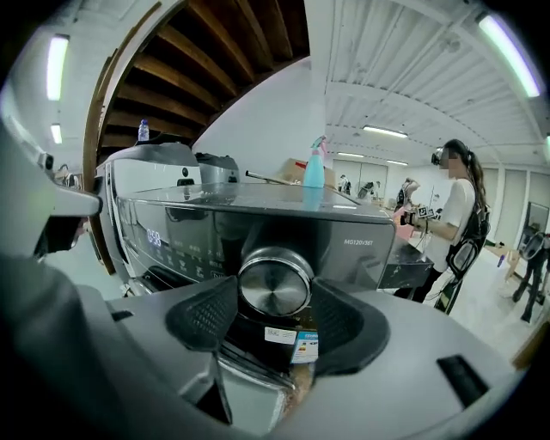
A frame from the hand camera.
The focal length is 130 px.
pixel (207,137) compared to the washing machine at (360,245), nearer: the washing machine at (360,245)
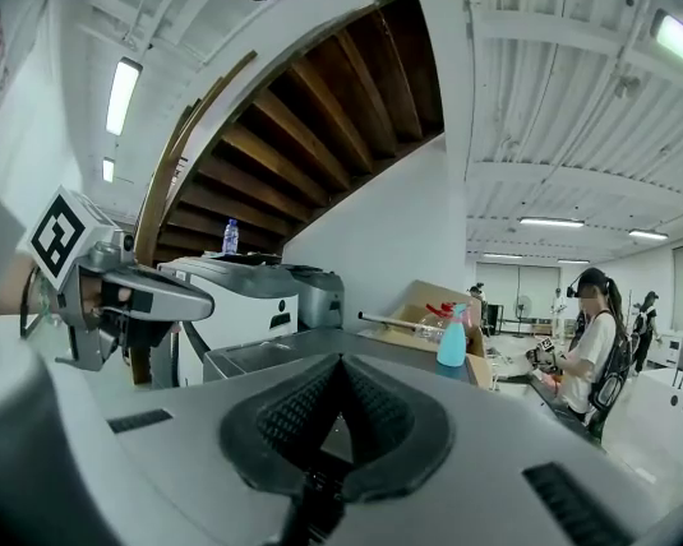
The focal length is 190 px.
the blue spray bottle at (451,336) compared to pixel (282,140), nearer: the blue spray bottle at (451,336)
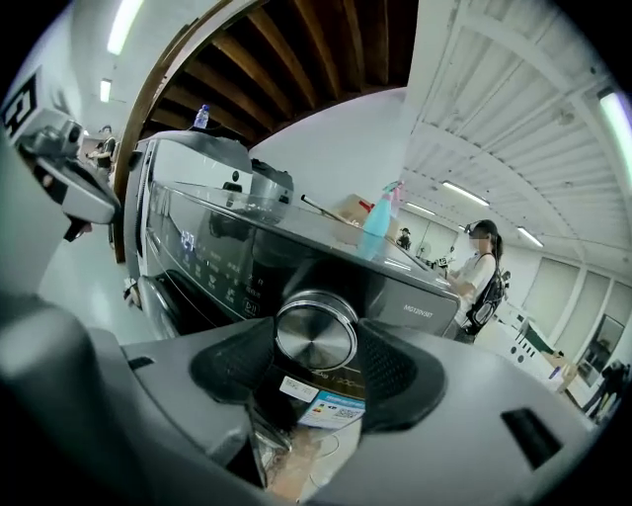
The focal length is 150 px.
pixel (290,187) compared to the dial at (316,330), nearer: the dial at (316,330)
